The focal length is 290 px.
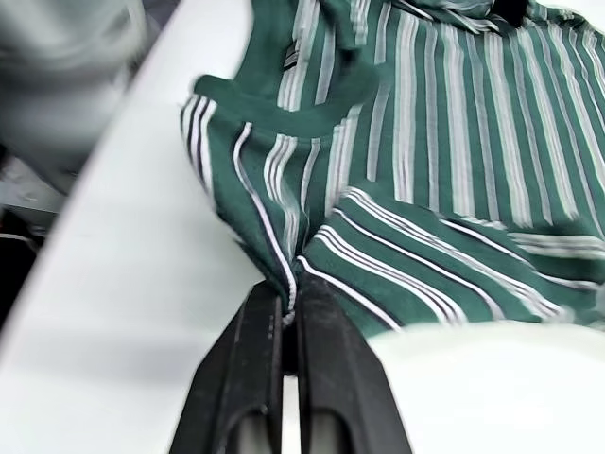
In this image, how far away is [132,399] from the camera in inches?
5.04

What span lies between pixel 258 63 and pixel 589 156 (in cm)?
24.7

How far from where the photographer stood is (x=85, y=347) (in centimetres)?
13.2

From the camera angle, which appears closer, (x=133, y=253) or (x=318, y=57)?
(x=133, y=253)

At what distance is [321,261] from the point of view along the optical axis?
0.118m

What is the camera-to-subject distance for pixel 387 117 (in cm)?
19.6

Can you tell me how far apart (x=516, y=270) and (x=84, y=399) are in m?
0.220

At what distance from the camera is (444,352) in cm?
15.0

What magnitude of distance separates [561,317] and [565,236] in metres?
0.050

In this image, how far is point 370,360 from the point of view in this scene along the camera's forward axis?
6.1 centimetres

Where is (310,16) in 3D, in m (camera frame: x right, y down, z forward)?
(0.007, -0.173, 0.217)

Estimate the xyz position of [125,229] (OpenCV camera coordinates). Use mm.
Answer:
(-93, -8, 152)

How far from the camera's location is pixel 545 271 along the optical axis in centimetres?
16.1

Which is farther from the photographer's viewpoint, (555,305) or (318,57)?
(318,57)

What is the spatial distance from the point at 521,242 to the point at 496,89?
0.137 m

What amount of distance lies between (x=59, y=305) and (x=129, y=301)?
3.2 centimetres

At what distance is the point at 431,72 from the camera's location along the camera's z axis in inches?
8.41

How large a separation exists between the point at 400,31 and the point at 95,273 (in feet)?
0.888

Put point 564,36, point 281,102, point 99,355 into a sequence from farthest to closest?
1. point 564,36
2. point 281,102
3. point 99,355

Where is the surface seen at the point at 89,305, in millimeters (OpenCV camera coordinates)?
(-102, 30, 138)

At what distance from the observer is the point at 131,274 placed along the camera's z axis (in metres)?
0.145

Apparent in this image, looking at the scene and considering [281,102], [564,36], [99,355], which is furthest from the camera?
[564,36]

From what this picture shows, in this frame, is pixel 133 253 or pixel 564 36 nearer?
pixel 133 253
